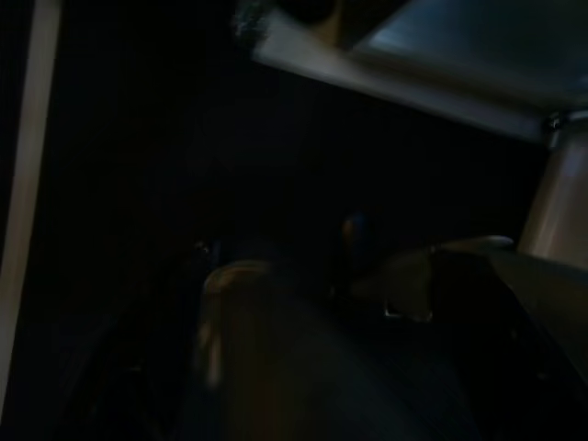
estimated 3D distance, the spot at (12, 225) to the spot at (390, 95) (centimeters): 65
the spot at (384, 105) depth from viewpoint (centimeters): 68
camera-to-spot at (68, 46) distance (centimeters): 54
the spot at (390, 95) z-depth (centimeters): 68
camera-to-spot at (357, 86) distance (centimeters): 66
sensor-to-spot at (12, 225) distance (centimeters): 54
the spot at (355, 87) depth (centimeters): 66
